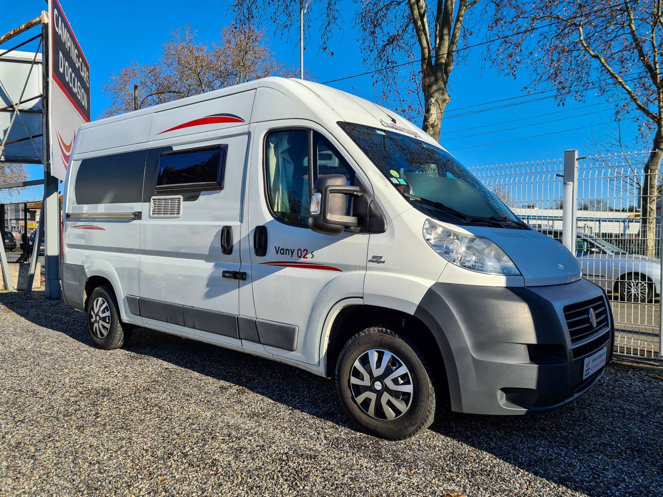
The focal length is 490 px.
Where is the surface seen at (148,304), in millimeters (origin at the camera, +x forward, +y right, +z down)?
(4906, -1814, 557)

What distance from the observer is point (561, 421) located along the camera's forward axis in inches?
147

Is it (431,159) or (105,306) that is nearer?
(431,159)

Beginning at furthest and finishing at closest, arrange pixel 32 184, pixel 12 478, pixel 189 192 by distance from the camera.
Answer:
pixel 32 184 → pixel 189 192 → pixel 12 478

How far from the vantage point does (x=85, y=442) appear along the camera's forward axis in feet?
10.8

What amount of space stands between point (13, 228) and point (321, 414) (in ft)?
48.8

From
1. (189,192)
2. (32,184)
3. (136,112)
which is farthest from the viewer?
(32,184)

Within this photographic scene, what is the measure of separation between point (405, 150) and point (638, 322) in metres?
3.65

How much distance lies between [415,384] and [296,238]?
4.39ft

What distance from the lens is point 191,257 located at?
4457 mm

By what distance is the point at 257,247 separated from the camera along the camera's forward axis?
3.91 meters

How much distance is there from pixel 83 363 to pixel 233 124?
3027 millimetres

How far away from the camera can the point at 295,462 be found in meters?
3.03

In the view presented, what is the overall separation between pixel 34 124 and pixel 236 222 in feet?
37.3

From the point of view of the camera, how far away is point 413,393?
3.15 meters

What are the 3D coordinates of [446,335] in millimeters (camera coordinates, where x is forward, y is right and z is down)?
(2984, 693, 526)

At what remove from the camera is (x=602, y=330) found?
3.38 meters

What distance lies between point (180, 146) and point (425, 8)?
7.98 metres

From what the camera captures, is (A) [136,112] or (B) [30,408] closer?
(B) [30,408]

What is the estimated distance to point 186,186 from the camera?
15.0ft

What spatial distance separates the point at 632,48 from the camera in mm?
13930

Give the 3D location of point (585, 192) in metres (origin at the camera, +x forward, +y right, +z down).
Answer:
(5.89, 3.03, -0.67)

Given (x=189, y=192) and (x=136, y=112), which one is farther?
(x=136, y=112)
